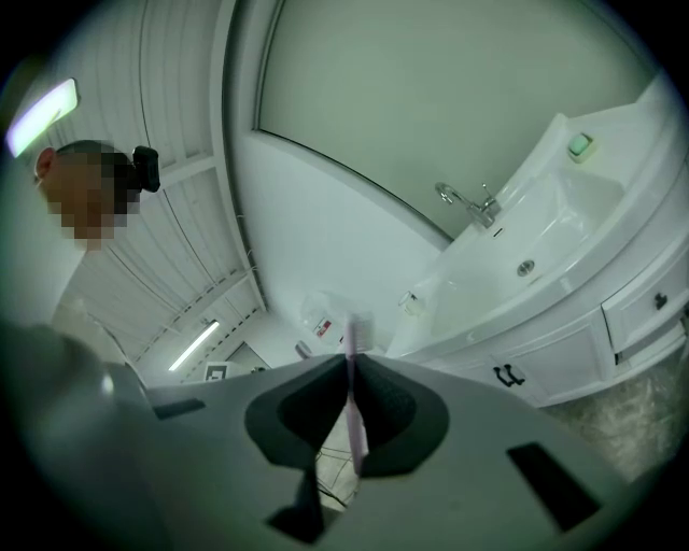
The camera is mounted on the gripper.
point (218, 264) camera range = 2.00 m.
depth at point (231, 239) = 1.98 m.
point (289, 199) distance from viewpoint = 1.11 m.
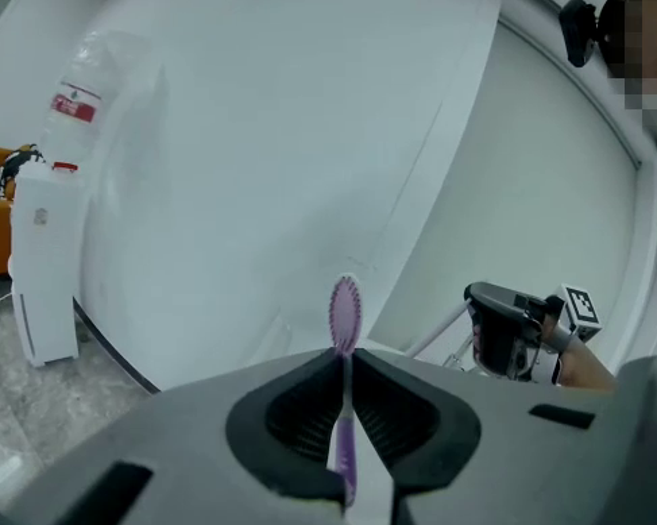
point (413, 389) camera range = 0.06 m.
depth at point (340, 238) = 0.53 m.
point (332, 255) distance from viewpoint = 0.54 m.
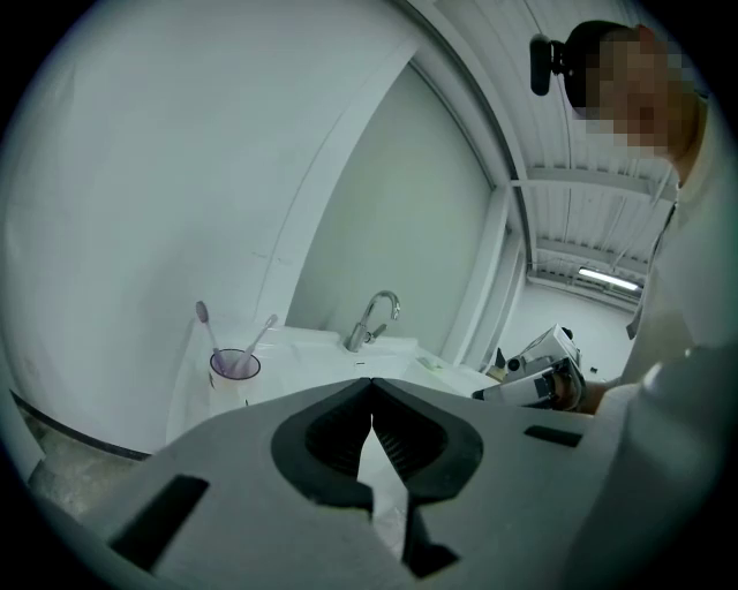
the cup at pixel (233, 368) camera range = 0.21 m.
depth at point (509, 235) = 2.18 m.
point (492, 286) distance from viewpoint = 2.25 m.
